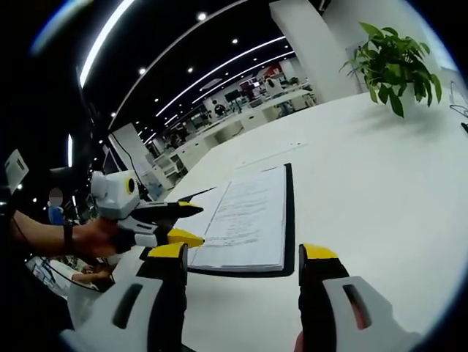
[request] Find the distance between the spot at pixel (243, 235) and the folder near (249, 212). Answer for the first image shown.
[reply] 2.5 inches
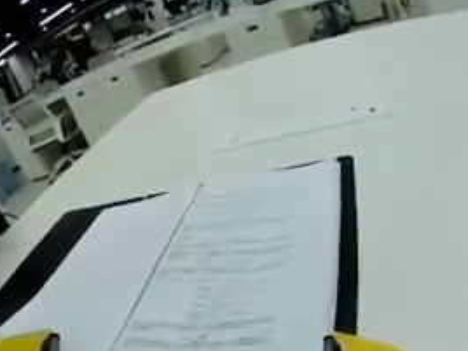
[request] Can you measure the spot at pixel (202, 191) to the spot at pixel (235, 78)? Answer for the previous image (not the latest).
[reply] 248.4 inches
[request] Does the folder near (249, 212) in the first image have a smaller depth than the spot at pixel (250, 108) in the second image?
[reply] yes
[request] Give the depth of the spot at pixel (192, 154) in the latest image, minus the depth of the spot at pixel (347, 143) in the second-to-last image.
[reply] 10.4 inches
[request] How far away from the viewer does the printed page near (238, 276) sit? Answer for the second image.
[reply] 12.5 inches
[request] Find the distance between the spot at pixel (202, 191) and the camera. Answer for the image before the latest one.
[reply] 22.9 inches
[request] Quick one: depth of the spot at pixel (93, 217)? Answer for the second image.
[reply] 21.9 inches
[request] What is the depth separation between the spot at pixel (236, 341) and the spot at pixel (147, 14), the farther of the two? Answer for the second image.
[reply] 196.5 inches
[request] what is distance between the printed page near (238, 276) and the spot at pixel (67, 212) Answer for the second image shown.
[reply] 16.9 inches
